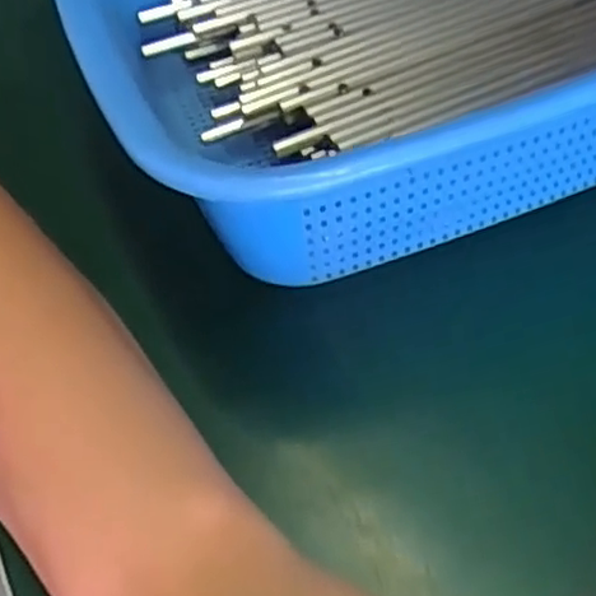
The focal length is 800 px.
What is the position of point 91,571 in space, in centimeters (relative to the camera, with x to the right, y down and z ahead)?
(-4.7, 6.4, 19.7)

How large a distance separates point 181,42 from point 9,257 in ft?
0.470

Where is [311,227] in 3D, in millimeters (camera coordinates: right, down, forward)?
(5, -22, 251)

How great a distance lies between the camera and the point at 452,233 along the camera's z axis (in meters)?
0.281

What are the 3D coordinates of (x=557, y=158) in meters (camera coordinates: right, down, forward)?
(0.089, -0.048, 0.263)

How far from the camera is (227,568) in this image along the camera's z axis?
0.620 feet

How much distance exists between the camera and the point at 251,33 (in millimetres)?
335

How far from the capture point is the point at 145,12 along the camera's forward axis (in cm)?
33.8

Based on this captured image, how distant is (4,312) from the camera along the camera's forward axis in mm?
230

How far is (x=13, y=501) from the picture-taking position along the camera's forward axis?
0.210 meters

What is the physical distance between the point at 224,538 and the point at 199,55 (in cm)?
22.8

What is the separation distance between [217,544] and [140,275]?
0.136 m

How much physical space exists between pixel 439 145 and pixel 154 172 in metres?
0.079

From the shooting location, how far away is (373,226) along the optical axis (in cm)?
26.1

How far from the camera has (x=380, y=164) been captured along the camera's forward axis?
21.7cm

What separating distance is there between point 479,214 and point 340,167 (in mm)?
80

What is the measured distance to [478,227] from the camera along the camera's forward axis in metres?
0.283
